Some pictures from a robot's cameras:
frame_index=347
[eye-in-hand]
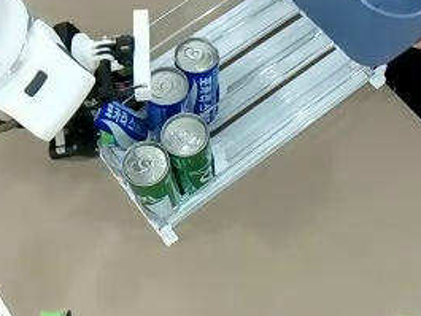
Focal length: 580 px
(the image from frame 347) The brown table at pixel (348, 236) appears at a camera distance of 70.2 centimetres.
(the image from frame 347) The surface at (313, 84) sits 77.9 centimetres from the camera.
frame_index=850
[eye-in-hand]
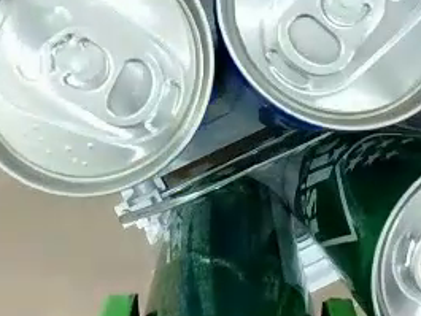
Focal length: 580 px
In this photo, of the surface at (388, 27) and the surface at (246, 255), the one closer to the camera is the surface at (388, 27).
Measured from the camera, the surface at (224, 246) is 15.2 centimetres away.
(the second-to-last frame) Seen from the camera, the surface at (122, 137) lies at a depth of 65.3 centimetres.
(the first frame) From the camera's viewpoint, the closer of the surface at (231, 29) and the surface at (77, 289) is the surface at (77, 289).
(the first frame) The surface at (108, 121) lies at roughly 62.0 centimetres from the camera.
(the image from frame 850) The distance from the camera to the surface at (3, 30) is 10.7 centimetres.
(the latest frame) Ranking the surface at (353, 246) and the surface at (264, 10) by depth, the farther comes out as the surface at (353, 246).
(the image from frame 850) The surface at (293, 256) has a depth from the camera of 16.4 centimetres.
